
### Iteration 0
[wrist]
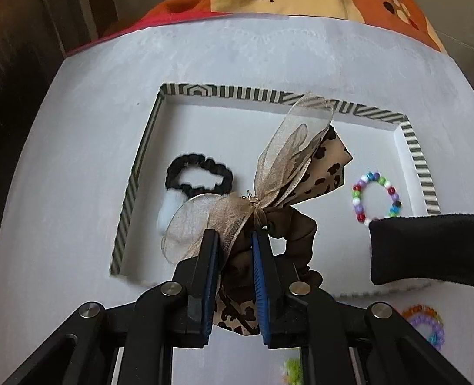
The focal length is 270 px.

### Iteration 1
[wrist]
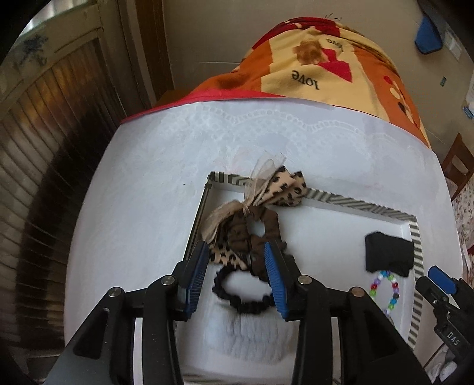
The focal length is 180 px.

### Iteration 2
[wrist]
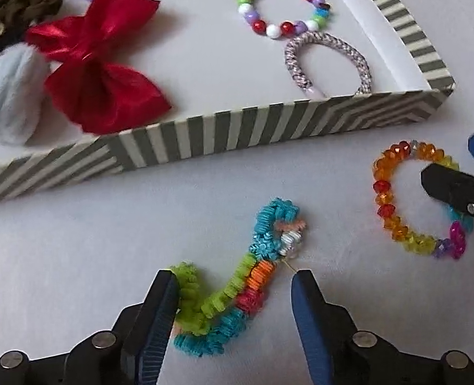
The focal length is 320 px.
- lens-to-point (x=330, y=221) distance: 0.149m
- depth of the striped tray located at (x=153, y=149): 0.134m
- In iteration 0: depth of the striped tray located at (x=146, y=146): 0.265m
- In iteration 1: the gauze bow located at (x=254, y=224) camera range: 0.196m
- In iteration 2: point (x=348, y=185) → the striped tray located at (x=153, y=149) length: 0.096m
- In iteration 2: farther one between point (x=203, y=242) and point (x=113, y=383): point (x=203, y=242)
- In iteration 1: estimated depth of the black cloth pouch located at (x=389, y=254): 0.170m
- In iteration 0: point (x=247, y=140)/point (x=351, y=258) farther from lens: point (x=247, y=140)
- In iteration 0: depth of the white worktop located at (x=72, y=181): 0.265m
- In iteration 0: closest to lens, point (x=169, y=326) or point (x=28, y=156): point (x=169, y=326)
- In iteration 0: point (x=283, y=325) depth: 0.070m
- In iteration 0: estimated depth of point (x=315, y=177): 0.129m
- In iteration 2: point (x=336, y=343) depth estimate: 0.077m
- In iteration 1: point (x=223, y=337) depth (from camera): 0.122m
